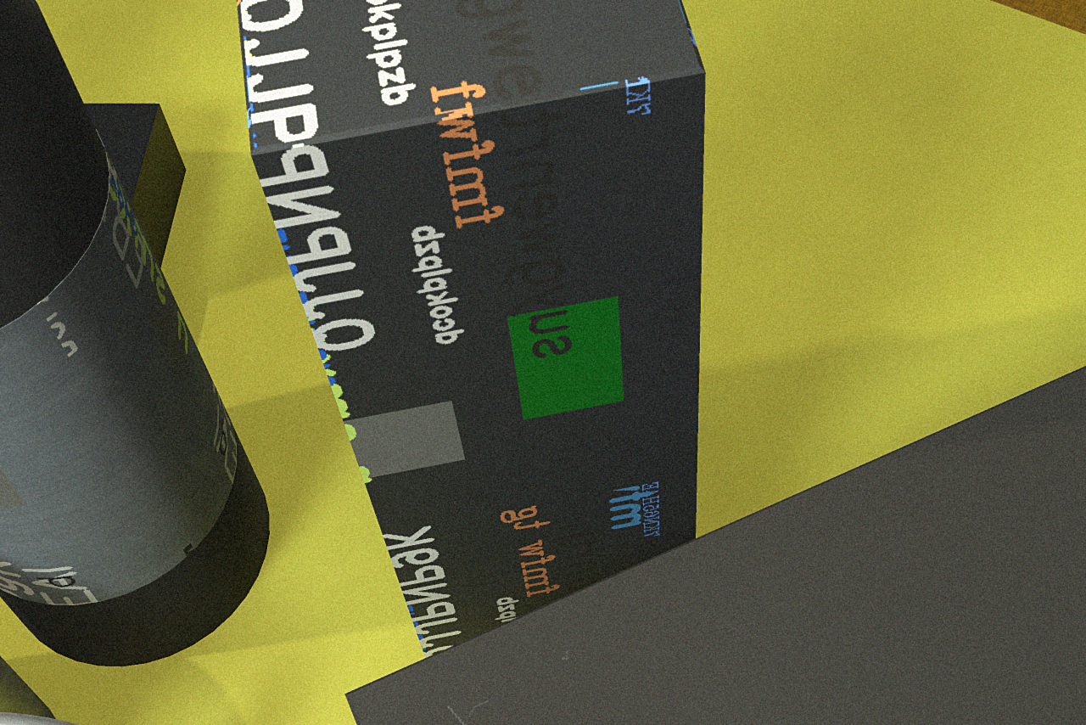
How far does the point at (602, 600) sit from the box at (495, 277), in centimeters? Approximately 9.1 cm
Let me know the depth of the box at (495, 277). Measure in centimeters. Approximately 28.1 cm
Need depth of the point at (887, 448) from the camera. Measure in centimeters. Approximately 44.0 cm
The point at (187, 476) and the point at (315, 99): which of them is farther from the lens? The point at (187, 476)
